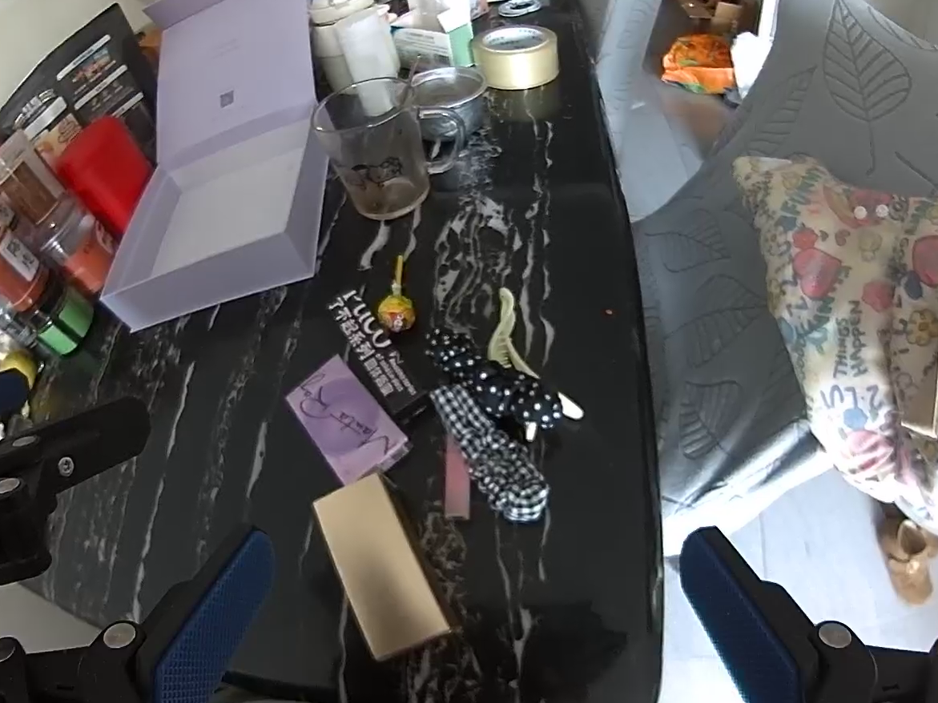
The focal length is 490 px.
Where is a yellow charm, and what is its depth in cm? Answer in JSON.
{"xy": [396, 311], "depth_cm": 34.6}
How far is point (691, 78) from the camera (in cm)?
158.5
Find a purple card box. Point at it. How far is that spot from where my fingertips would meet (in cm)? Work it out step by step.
Where the fingertips would meet: pixel (481, 519), depth ~ 12.9 cm
Purple card box: pixel (352, 431), depth ~ 31.6 cm
Forward = object depth - fingertip depth = 31.6 - 12.9 = 18.7 cm
Right of the fingertips ~ -8.4 cm
Down from the fingertips ~ -0.5 cm
Straight-line distance = sqrt(forward**2 + right**2 + down**2) = sqrt(18.7**2 + (-8.4)**2 + (-0.5)**2) = 20.5 cm
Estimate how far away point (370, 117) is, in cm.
38.5
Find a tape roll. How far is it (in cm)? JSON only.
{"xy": [512, 55], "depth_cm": 47.2}
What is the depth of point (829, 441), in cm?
27.3
